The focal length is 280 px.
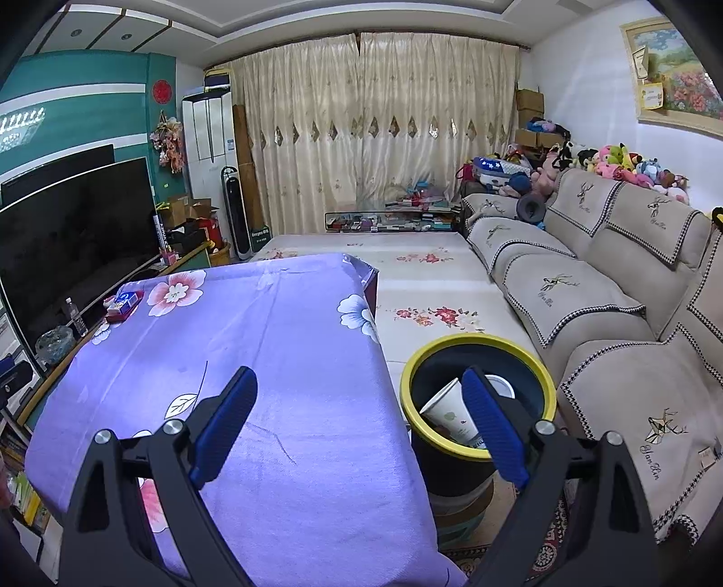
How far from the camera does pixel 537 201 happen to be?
5.707 feet

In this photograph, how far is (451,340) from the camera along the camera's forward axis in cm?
44.1

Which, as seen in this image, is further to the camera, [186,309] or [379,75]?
[379,75]

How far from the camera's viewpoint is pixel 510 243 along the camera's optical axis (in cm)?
142.9

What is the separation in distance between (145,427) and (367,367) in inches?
12.06

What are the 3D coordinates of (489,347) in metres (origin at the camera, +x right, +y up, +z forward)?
(0.222, -0.087, 0.431)

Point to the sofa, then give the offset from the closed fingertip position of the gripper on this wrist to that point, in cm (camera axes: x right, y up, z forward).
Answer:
(588, 289), offset (95.5, 6.7, 73.7)

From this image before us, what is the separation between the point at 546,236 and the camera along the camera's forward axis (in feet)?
5.01

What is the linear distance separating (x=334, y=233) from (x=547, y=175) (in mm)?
2036

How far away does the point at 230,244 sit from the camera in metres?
2.55

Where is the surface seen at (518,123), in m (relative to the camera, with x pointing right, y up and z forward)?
(1.681, 1.827, 2.142)

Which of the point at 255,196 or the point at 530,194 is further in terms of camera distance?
the point at 255,196

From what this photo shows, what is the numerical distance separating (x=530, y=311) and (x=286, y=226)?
2.68 m

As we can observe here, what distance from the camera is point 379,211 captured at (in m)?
2.72

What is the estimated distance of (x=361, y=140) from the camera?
2.56 meters

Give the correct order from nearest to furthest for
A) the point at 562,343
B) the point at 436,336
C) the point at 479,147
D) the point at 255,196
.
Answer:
the point at 562,343 → the point at 436,336 → the point at 479,147 → the point at 255,196

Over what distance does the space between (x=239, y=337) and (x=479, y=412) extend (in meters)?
0.39

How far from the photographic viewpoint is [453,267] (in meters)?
1.81

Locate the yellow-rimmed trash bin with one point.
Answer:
[450,476]
